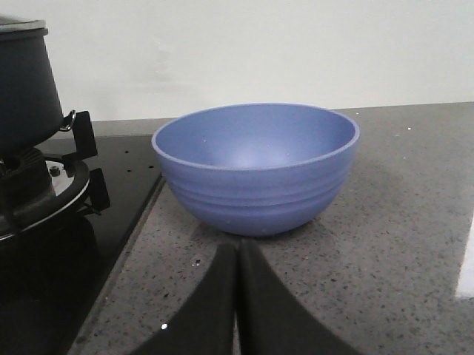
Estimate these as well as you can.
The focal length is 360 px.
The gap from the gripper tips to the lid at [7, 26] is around 9.7 inches.
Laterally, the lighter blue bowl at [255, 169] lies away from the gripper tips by 0.4 inches right.
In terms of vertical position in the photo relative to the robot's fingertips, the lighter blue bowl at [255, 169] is further up.
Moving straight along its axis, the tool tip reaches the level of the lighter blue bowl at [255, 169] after 3.5 inches.
